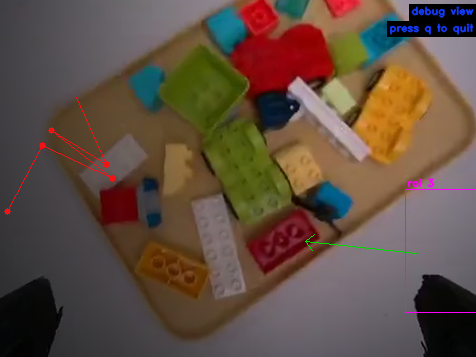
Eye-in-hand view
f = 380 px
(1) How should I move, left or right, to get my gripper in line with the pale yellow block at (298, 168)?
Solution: right
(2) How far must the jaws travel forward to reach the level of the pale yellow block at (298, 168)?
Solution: 0.254 m
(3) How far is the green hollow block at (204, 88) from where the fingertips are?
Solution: 0.284 m
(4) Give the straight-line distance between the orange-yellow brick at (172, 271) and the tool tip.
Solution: 0.270 m
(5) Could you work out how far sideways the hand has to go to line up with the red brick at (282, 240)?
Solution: right by 0.043 m
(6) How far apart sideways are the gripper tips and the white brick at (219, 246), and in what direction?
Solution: left by 0.017 m
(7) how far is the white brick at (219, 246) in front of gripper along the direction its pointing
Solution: 0.219 m
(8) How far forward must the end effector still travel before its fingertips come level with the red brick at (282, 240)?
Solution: 0.217 m
